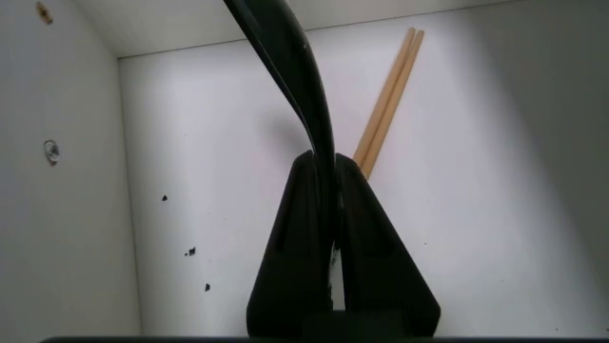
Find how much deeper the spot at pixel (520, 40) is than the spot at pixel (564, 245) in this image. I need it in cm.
3.8 centimeters
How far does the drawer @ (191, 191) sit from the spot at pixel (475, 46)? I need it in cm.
21.1 centimeters
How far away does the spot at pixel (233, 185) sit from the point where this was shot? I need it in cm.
18.1 centimeters
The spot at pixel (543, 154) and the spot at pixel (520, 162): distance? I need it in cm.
1.6 centimeters
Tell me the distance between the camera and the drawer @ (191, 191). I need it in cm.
17.9 centimeters
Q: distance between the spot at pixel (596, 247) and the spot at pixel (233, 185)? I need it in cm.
21.2 centimeters
